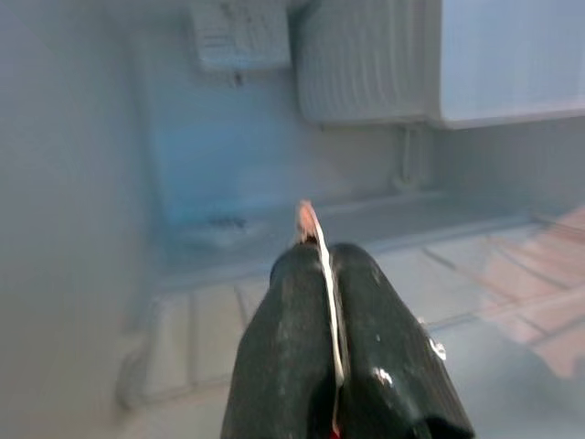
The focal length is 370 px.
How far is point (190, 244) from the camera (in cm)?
34.5
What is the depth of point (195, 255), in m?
0.326
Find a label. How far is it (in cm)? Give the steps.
Pixel: (239, 36)
Endpoints: (195, 38), (288, 32)
Size in the image = √((288 - 195)² + (38 - 32)²) = 93 px
Actual size ≈ 7.8 cm
Depth = focal length × actual size / size in the image = 370 × 7.8 / 93 = 31.0 cm
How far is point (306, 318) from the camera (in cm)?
6.4
